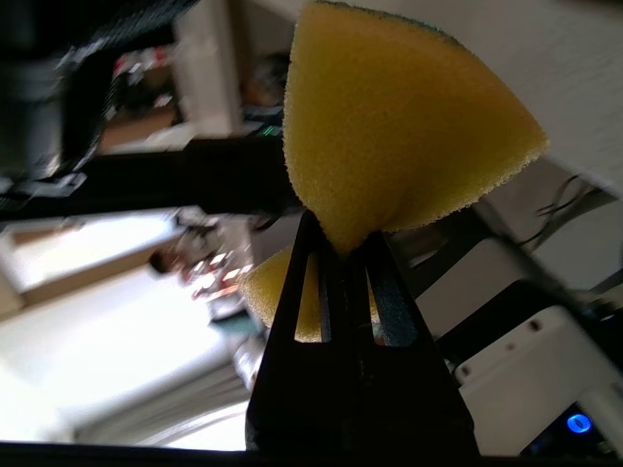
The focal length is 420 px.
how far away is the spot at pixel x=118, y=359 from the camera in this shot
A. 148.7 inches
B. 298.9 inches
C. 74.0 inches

A. 148.7 inches

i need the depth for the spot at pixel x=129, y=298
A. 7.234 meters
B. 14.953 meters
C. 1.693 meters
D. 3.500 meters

D. 3.500 meters

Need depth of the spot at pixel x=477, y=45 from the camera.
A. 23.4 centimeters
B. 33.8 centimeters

B. 33.8 centimeters

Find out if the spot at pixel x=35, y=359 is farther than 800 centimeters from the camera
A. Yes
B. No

B. No

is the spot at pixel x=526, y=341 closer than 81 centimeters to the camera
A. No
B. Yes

B. Yes

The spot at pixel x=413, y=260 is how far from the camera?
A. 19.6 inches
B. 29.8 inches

A. 19.6 inches

